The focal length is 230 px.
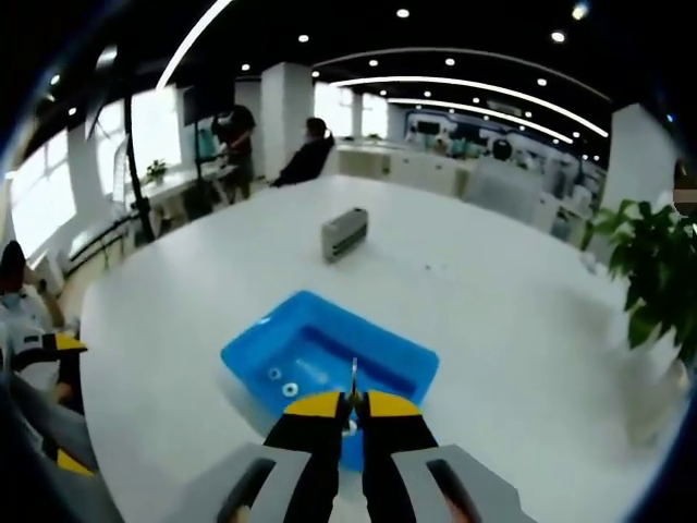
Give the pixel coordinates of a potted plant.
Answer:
[653, 272]

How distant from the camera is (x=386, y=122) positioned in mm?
5391

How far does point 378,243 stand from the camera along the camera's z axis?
47.0cm

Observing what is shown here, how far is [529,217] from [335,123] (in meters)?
5.061

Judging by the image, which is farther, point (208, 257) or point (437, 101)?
point (437, 101)

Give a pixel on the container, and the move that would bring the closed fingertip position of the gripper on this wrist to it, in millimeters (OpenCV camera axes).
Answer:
(326, 354), offset (-32, 24, 123)

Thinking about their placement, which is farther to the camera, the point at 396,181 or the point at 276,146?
the point at 276,146

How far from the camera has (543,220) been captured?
3.991ft

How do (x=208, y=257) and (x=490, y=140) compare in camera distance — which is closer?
(x=208, y=257)

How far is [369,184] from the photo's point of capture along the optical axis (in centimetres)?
90.6

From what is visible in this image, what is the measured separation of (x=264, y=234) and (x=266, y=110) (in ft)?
12.651

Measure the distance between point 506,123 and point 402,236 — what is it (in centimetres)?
565.5

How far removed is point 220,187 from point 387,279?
2.093 m

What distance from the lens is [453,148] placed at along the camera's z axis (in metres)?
4.132

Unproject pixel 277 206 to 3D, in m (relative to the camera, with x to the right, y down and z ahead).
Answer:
(-0.231, -0.223, 0.669)

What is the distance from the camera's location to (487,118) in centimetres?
369.8

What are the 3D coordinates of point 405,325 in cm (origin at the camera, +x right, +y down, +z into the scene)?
(7.0, 6.1, 29.1)

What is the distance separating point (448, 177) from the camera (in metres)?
2.083

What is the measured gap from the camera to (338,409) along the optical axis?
0.083 metres
